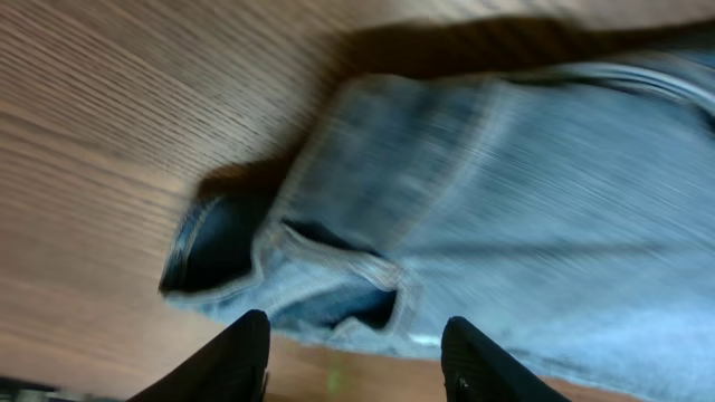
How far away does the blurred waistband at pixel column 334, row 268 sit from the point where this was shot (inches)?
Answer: ~5.6 inches
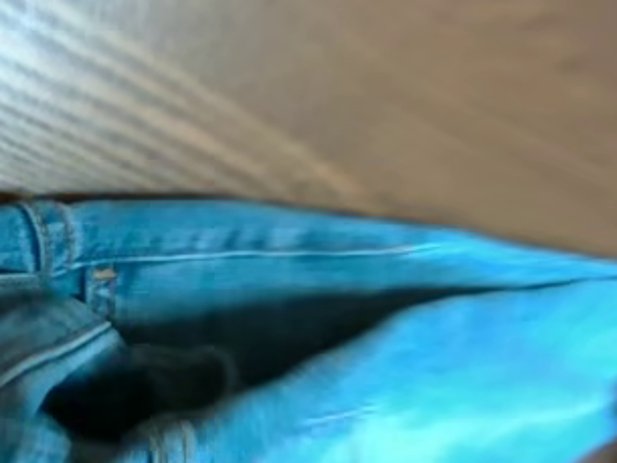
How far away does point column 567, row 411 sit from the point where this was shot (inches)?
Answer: ~21.5 inches
